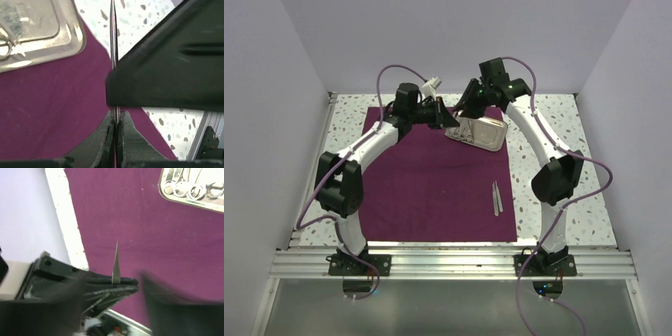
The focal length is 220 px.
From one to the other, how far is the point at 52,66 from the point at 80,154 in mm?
291

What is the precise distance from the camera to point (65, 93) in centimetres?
35.9

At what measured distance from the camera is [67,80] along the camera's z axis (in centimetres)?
36.7

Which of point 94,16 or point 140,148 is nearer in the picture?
point 140,148

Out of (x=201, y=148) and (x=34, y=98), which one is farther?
(x=201, y=148)

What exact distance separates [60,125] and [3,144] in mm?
80

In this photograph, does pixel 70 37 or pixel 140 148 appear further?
pixel 70 37

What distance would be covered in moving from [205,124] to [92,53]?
42.4 centimetres

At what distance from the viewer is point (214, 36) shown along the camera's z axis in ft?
0.275

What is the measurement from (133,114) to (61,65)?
7.17 inches

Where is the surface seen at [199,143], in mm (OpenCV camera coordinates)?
(241, 164, 586)

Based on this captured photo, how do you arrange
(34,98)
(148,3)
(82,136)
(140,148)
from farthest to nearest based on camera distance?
(148,3)
(82,136)
(34,98)
(140,148)

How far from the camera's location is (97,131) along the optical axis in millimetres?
106

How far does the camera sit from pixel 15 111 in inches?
12.07

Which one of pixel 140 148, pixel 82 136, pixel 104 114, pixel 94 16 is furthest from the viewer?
pixel 94 16

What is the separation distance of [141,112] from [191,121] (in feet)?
0.676

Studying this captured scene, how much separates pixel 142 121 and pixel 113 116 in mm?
348

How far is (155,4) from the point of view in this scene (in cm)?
58.2

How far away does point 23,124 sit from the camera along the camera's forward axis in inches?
12.24

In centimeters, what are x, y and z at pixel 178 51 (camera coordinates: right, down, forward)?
(2.7, -1.3, 8.7)

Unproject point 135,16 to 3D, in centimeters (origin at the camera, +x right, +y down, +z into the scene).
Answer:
(5.7, -16.2, 51.5)

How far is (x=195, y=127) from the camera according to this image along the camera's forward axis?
0.602 m

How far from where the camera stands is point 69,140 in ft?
1.147
